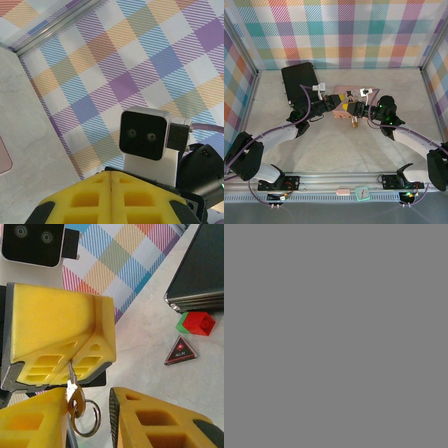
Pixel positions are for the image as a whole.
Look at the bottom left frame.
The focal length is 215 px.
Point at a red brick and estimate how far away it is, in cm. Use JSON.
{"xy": [201, 322], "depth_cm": 37.9}
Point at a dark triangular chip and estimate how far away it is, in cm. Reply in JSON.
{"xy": [181, 352], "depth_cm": 40.4}
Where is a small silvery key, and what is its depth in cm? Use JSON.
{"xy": [76, 393], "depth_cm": 8.5}
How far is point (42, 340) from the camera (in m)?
0.08
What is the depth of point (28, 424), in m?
0.07
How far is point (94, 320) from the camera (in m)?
0.08
